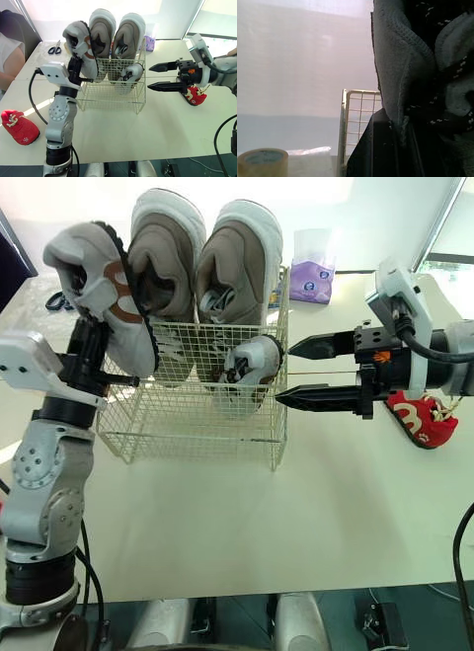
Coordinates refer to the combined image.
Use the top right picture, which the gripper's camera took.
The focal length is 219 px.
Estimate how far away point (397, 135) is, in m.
0.072
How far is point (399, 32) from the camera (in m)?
0.065
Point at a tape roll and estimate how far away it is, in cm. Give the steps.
Location: (262, 165)
Endpoints: (237, 167), (287, 167)
Apparent size = 287 - 237 = 50 px
Actual size ≈ 10.3 cm
Distance from the camera = focal length · actual size / apparent size = 219 · 10.3 / 50 = 45.1 cm
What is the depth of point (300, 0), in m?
0.598
